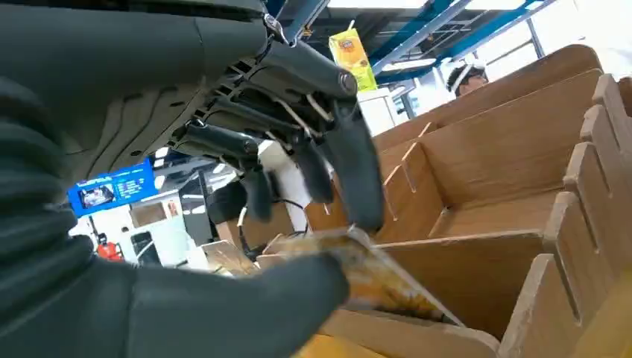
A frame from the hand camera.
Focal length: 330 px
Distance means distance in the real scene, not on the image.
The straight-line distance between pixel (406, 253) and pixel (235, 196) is 999 millimeters.
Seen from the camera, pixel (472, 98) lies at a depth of 194 millimeters.
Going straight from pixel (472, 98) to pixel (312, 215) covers 143 millimeters.
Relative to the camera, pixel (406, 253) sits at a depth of 120 millimeters.
